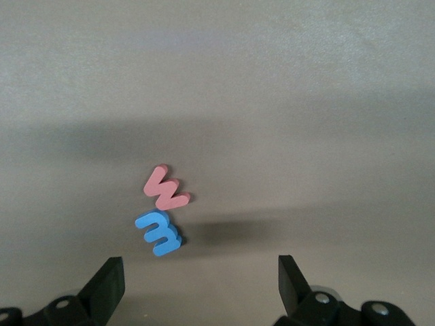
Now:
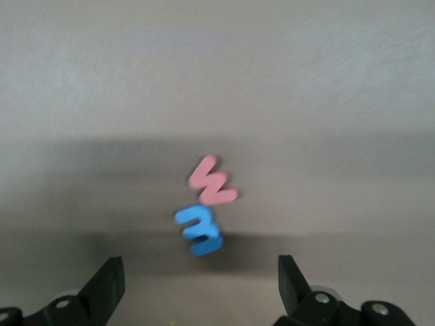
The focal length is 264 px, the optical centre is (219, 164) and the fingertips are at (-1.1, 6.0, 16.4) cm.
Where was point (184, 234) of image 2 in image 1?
[146, 237]
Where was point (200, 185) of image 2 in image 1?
[154, 193]
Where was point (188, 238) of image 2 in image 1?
[150, 241]
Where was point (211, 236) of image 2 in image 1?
[170, 238]
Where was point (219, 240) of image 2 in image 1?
[178, 240]
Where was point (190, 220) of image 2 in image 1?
[149, 225]
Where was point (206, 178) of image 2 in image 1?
[159, 187]
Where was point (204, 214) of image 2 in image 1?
[161, 218]
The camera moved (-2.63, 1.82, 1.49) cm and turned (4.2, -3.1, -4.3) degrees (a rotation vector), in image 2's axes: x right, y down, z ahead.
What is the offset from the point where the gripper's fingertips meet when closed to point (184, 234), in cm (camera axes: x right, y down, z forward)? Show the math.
Match in image 1: (146, 237)
Lens distortion: small
Corrected for the turn = (146, 237) rotated by (-4.2, 3.1, 4.3) degrees = (154, 252)
Parallax in x = 154 - 184 = -30 px
Pixels from centre = 154 - 219 = -65 px
Depth = (focal length * move right - pixels from centre * move ahead) / parallax = (264 * (-2.63) - (-65) * 1.49) / (-30) = (-694.32 - (-96.85)) / (-30) = -597.47 / (-30) = 19.9 cm
Right of the camera = (x - centre x) * depth / focal length = (184 - 219) * 19.9 / 264 = -2.6 cm
Down from the camera = (y - centre y) * depth / focal length = (234 - 164) * 19.9 / 264 = 5.3 cm
From the fingertips = (right, down, depth) - fingertips = (-2.6, 5.3, 19.9) - (-1.1, 6.0, 16.4) = (-1.5, -0.7, 3.5) cm
Between the fingers? no
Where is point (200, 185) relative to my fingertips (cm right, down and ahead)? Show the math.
Match in image 1: (154, 193)
Lens distortion: small
Corrected for the turn = (154, 193) rotated by (-4.2, 3.1, 4.3) degrees = (166, 208)
Parallax in x = 166 - 200 = -34 px
Pixels from centre = 166 - 219 = -53 px
Depth = (focal length * move right - pixels from centre * move ahead) / parallax = (264 * (-2.63) - (-53) * 1.49) / (-34) = (-694.32 - (-78.97)) / (-34) = -615.35 / (-34) = 18.1 cm
Right of the camera = (x - centre x) * depth / focal length = (200 - 219) * 18.1 / 264 = -1.3 cm
Down from the camera = (y - centre y) * depth / focal length = (185 - 164) * 18.1 / 264 = 1.4 cm
From the fingertips = (right, down, depth) - fingertips = (-1.3, 1.4, 18.1) - (-1.1, 6.0, 16.4) = (-0.2, -4.6, 1.7) cm
Between the fingers? no
